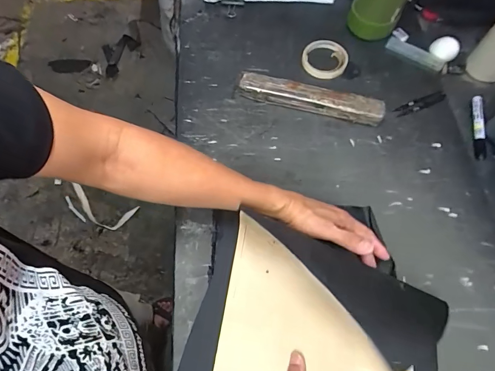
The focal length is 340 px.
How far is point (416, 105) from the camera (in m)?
0.619
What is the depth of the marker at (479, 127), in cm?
62.1
